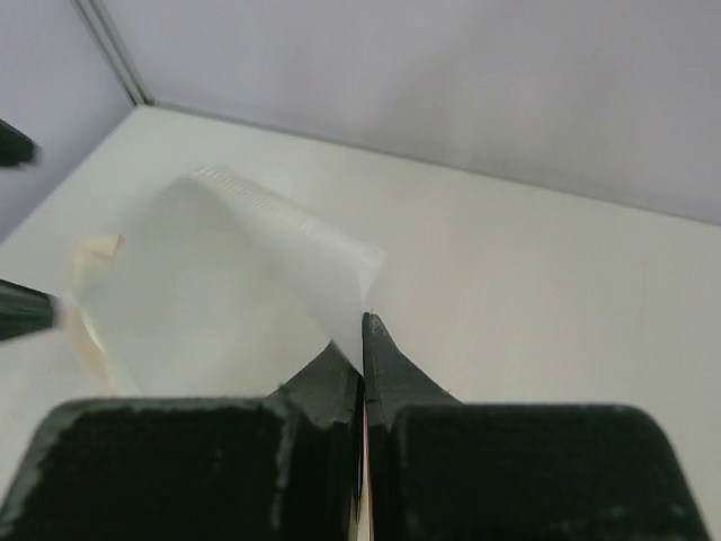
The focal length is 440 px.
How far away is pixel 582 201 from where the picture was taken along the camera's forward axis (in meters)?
0.62

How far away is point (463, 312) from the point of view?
0.54m

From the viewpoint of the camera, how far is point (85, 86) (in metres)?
0.74

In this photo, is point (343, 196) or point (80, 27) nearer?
point (343, 196)

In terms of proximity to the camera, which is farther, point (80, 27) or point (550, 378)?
point (80, 27)

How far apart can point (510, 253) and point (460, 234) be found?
7.1cm

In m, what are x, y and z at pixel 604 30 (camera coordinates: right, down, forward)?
(0.255, -0.258, 0.465)

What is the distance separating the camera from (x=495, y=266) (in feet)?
1.88

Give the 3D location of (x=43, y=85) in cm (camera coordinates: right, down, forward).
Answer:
(-50.3, -29.3, 68.1)

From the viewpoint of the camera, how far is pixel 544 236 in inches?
23.39

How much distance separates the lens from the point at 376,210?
2.102 feet

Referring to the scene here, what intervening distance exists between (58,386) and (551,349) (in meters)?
0.58

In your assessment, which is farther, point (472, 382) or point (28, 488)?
point (472, 382)

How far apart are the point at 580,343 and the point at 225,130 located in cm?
64.7

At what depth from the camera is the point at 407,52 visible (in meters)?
0.57

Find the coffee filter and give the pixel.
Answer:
[225, 282]

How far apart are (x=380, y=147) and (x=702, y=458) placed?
576 millimetres

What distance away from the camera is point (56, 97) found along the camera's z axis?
704 mm
